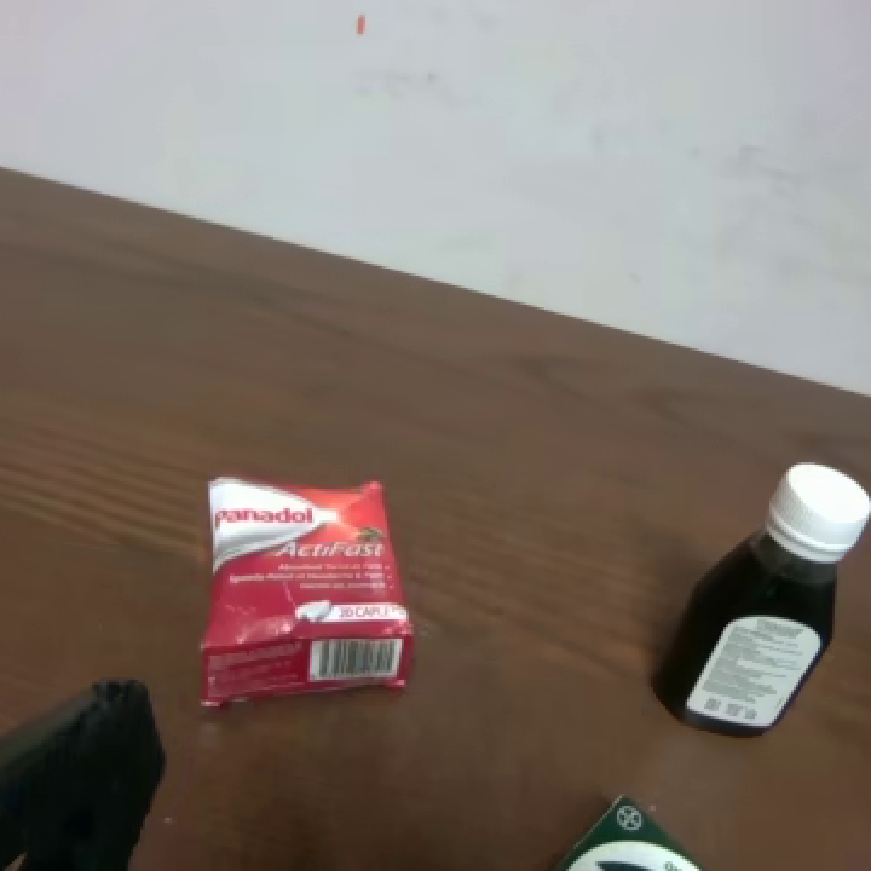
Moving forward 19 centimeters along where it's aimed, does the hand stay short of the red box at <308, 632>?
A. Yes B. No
B

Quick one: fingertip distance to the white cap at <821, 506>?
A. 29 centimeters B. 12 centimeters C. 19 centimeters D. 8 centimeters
C

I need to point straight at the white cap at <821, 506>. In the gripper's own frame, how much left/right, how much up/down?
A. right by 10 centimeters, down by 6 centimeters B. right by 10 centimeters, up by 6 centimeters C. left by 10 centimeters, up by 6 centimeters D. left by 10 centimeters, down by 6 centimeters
A

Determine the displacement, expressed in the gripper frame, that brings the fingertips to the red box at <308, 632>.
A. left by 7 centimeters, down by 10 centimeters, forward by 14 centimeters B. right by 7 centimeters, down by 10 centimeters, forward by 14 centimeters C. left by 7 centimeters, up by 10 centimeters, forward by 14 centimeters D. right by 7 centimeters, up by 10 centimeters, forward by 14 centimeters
A

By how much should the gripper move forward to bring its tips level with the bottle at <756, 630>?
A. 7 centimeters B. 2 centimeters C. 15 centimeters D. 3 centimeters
C

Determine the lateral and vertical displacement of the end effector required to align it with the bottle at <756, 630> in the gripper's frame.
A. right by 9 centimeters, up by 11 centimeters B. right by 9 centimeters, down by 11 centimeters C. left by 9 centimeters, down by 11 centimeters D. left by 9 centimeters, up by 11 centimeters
B

